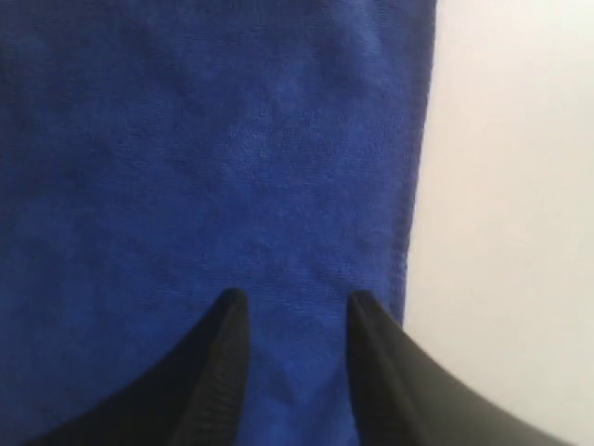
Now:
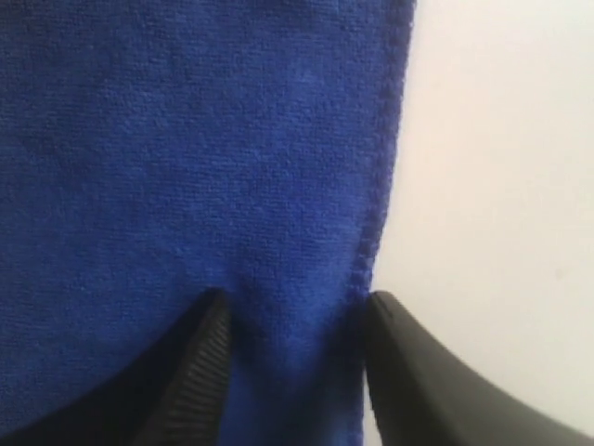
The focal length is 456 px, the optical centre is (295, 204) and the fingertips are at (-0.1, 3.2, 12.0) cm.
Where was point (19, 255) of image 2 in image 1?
[161, 241]
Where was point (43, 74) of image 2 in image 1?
[188, 120]
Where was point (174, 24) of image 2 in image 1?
[277, 92]
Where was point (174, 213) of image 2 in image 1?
[269, 217]
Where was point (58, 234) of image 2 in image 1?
[189, 227]
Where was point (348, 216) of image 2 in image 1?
[386, 223]
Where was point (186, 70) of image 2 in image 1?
[281, 121]
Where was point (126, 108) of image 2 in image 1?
[242, 144]
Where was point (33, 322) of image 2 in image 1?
[166, 288]
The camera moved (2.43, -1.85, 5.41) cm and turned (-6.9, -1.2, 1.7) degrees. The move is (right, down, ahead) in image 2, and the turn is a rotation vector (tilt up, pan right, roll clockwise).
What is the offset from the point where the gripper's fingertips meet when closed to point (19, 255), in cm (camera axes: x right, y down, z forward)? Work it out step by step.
Match in image 1: (161, 241)
Lens distortion: small
With the camera's turn undone = (161, 241) rotated by (6.9, 1.2, -1.7) degrees = (172, 190)
Disparity in x = 172 − 19 = 153 px
Pixels from centre = 172 − 295 = -123 px
Depth = (focal length × move right − pixels from centre × move ahead) ÷ disparity = (456 × 2.43 − (-123) × 5.41) ÷ 153 = (1108.08 − (-665.43)) ÷ 153 = 1773.51 ÷ 153 = 11.6 cm
Right of the camera = (x − centre x) × depth ÷ focal length = (19 − 295) × 11.6 ÷ 456 = -7.0 cm
Down from the camera = (y − centre y) × depth ÷ focal length = (255 − 204) × 11.6 ÷ 456 = 1.3 cm
Offset = (right, down, depth) − fingertips = (-7.0, 1.3, 11.6) − (-0.1, 3.2, 12.0) = (-6.9, -1.9, -0.4) cm
Would closing now pinch that exact spot? no
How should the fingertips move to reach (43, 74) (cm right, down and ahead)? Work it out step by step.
Match in image 1: (188, 120)
Lens distortion: small
With the camera's turn undone = (188, 120) rotated by (6.9, 1.2, -1.7) degrees = (192, 65)
Disparity in x = 192 − 43 = 149 px
Pixels from centre = 192 − 295 = -103 px
Depth = (focal length × move right − pixels from centre × move ahead) ÷ disparity = (456 × 2.43 − (-103) × 5.41) ÷ 149 = (1108.08 − (-557.23)) ÷ 149 = 1665.31 ÷ 149 = 11.2 cm
Right of the camera = (x − centre x) × depth ÷ focal length = (43 − 295) × 11.2 ÷ 456 = -6.2 cm
Down from the camera = (y − centre y) × depth ÷ focal length = (74 − 204) × 11.2 ÷ 456 = -3.2 cm
Offset = (right, down, depth) − fingertips = (-6.2, -3.2, 11.2) − (-0.1, 3.2, 12.0) = (-6.1, -6.4, -0.8) cm
Would closing now pinch that exact spot? no
